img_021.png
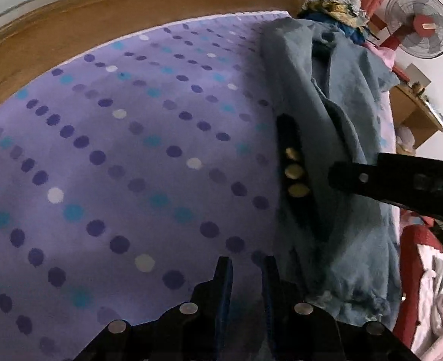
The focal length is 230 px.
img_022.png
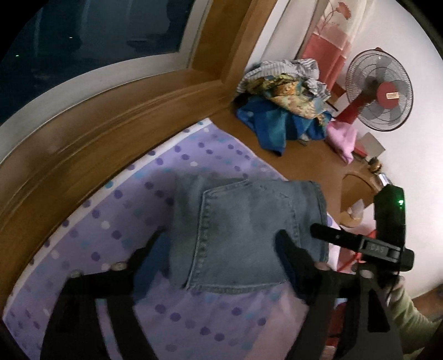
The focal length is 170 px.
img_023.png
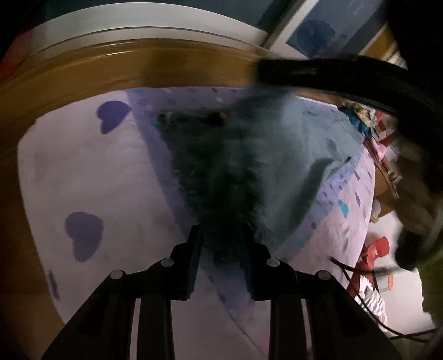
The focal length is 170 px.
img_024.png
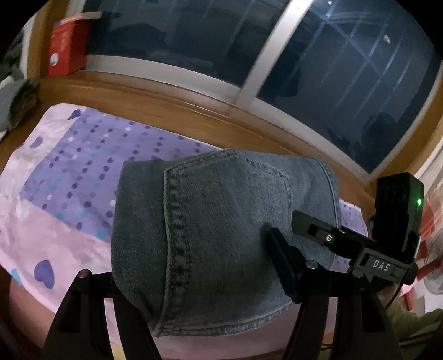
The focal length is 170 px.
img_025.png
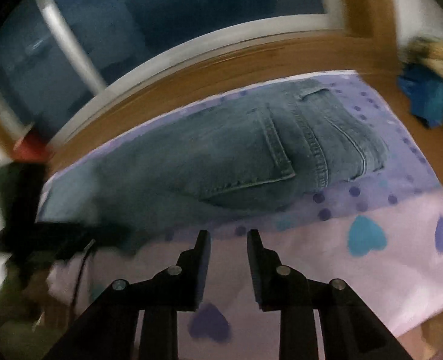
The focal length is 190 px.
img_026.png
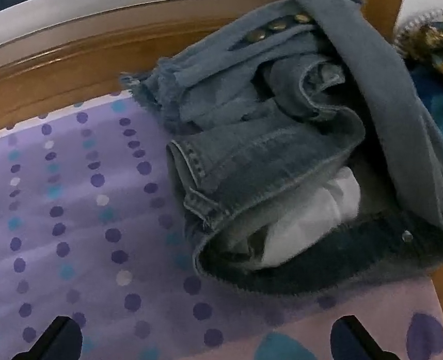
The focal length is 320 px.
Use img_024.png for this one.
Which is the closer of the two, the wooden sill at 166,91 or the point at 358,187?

the wooden sill at 166,91

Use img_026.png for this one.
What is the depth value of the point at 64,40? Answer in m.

~0.300 m

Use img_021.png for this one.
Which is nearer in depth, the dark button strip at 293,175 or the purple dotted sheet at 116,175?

the purple dotted sheet

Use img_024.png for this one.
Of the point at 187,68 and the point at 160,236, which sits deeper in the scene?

the point at 187,68

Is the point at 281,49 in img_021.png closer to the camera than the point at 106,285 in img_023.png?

no

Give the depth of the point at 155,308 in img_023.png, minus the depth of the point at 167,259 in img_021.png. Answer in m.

-0.095 m

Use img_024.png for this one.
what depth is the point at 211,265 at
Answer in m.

~0.084 m

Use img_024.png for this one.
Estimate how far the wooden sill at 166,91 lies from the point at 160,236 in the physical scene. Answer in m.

~0.377 m

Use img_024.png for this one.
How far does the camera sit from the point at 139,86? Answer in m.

~0.325 m

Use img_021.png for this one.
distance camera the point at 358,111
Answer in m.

~0.290 m

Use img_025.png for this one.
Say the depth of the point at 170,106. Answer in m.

~0.419 m

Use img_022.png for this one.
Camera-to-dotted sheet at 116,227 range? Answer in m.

~0.182 m

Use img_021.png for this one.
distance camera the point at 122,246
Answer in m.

~0.139 m

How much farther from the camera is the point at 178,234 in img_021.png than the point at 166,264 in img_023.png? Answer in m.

0.081 m

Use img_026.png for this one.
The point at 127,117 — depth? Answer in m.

~0.300 m

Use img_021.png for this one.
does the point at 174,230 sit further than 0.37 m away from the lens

no

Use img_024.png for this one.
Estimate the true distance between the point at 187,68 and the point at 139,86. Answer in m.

~0.152 m

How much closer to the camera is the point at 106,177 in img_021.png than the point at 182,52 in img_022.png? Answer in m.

0.136 m

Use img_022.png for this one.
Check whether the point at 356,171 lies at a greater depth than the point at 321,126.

yes

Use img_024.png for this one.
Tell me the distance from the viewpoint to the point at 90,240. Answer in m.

~0.170 m

